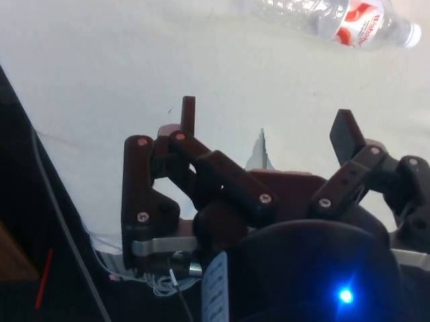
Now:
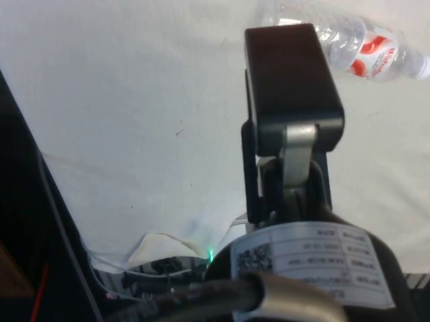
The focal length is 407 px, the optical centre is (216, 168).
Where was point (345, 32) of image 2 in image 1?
[329, 0]
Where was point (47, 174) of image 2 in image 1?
[44, 155]
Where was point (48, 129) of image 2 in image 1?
[41, 109]
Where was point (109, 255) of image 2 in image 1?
[109, 237]
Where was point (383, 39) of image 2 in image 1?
[368, 6]
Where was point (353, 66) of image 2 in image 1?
[338, 34]
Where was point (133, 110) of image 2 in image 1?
[124, 87]
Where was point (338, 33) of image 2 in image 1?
[321, 1]
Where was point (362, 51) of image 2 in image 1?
[347, 19]
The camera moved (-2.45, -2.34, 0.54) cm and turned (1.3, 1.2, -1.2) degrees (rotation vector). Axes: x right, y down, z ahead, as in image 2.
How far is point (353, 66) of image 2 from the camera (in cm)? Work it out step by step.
Match in image 1: (338, 34)
Lens distortion: small
Corrected for the turn = (338, 34) rotated by (-1.3, -1.2, 1.2) degrees = (331, 47)
Parallax in x = 331 − 353 = -22 px
Pixels from centre = 331 − 216 = 115 px
Depth = (focal length × move right − pixels from centre × move ahead) ÷ parallax = (407 × (-2.45) − 115 × 0.54) ÷ (-22) = (-997.15 − 62.1) ÷ (-22) = -1059.25 ÷ (-22) = 48.1 cm
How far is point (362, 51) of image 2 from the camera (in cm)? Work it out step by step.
Match in image 1: (347, 19)
Lens distortion: small
Corrected for the turn = (347, 19) rotated by (-1.3, -1.2, 1.2) degrees = (340, 33)
Parallax in x = 340 − 362 = -22 px
Pixels from centre = 340 − 216 = 124 px
Depth = (focal length × move right − pixels from centre × move ahead) ÷ parallax = (407 × (-2.45) − 124 × 0.54) ÷ (-22) = (-997.15 − 66.96) ÷ (-22) = -1064.11 ÷ (-22) = 48.4 cm
